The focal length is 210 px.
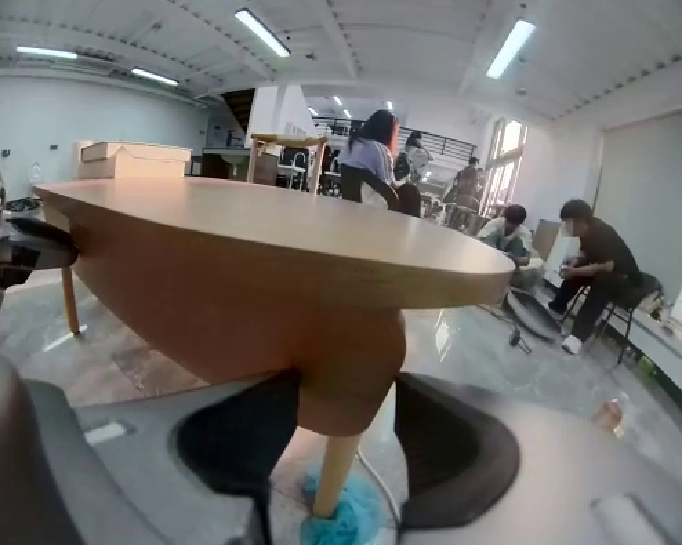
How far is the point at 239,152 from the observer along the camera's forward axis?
72.87 inches

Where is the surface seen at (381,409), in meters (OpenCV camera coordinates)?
(0.105, 0.356, 0.482)

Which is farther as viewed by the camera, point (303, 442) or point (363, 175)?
point (363, 175)

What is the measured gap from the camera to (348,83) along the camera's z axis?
3168 mm

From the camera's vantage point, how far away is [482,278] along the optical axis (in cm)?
7.7

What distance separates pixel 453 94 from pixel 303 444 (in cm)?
464.9

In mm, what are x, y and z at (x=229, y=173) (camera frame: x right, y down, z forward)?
(-1369, -1218, 2244)

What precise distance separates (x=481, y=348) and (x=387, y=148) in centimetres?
124.2

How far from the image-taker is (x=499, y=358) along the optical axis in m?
0.75

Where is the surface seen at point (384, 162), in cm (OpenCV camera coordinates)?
(27.0, -68.9, 119.1)

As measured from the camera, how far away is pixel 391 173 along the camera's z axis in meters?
1.27

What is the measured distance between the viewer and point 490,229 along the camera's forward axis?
176.4 cm

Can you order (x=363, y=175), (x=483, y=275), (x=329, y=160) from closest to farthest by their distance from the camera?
(x=483, y=275) < (x=363, y=175) < (x=329, y=160)

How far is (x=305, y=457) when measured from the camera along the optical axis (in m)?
0.34

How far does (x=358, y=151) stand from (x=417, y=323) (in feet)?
3.56

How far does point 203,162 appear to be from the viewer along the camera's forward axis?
77.64 inches

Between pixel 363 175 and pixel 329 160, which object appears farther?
pixel 329 160

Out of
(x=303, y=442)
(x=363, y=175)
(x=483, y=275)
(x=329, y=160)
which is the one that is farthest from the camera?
(x=329, y=160)

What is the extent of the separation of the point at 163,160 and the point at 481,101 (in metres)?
4.51

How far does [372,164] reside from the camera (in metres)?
1.21

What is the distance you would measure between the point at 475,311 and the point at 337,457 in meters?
1.30

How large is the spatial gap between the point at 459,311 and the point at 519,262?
109.4cm
